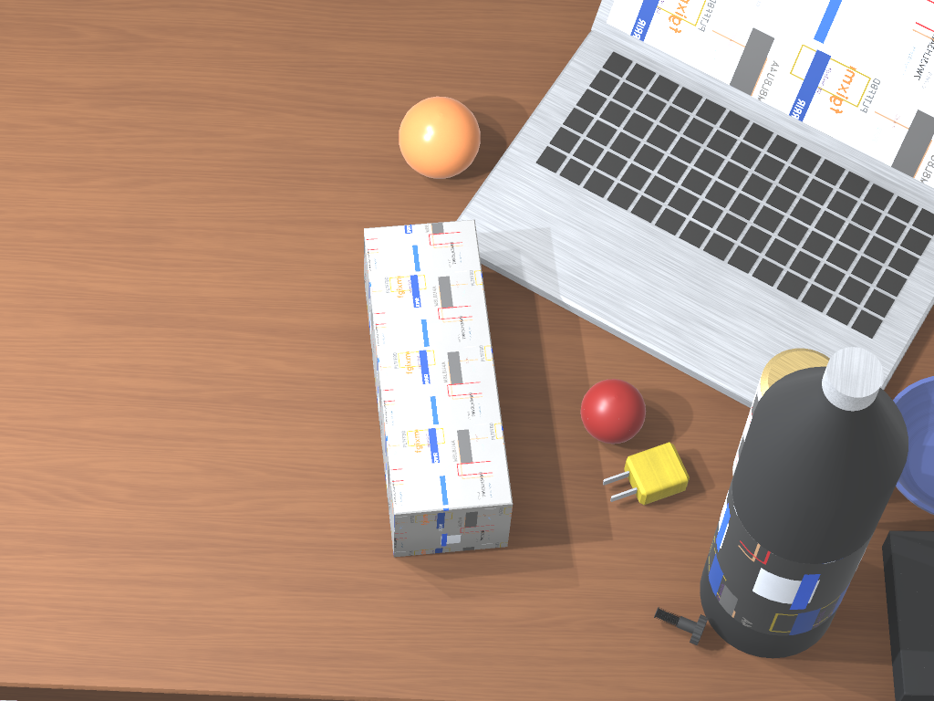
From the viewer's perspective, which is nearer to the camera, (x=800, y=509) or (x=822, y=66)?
(x=800, y=509)

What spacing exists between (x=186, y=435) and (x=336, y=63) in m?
0.312

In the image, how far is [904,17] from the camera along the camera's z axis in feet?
5.233

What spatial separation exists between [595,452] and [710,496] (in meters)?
0.082

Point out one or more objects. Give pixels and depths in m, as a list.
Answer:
- box [436, 389]: 1.498 m
- plug [653, 475]: 1.530 m

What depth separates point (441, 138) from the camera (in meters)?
1.606

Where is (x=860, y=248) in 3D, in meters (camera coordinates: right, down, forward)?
(0.271, -0.070, 1.623)

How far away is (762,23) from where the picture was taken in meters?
1.642

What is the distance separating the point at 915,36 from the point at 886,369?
227 mm

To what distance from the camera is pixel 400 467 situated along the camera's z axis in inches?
57.92

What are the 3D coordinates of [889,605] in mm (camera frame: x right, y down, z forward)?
(270, 163, 1505)

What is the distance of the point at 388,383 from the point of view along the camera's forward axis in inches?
58.99

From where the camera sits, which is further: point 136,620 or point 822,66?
point 822,66

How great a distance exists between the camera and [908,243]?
1626 millimetres

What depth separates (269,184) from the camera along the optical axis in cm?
164.5

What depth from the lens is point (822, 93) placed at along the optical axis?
5.396 ft

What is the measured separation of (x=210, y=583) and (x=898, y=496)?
45.4cm
